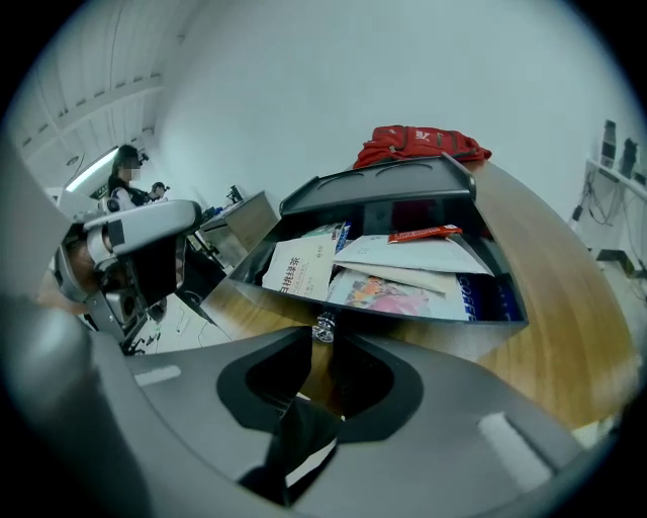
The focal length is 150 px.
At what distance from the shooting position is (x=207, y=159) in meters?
1.321

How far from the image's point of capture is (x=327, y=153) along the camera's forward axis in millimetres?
855

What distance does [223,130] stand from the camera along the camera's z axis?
97.9 cm

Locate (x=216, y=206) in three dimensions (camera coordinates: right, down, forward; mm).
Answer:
(-1577, -725, 1908)

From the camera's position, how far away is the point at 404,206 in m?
0.143

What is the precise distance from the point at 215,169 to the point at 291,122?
3.899ft

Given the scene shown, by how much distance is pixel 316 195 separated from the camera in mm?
222

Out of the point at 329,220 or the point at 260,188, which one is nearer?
the point at 329,220

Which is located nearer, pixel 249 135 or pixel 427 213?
pixel 427 213

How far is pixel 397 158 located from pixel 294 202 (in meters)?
0.413

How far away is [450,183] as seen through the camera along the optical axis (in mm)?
124

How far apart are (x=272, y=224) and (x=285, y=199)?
132.1 cm

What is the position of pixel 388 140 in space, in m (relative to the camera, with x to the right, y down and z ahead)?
(0.234, -0.426, 0.457)

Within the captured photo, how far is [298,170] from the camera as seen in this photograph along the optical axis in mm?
1023

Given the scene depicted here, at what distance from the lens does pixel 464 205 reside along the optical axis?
0.370ft

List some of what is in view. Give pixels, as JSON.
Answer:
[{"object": "small metal knob", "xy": [324, 329]}]

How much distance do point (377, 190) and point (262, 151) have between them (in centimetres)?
126.6

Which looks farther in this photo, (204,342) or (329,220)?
(204,342)
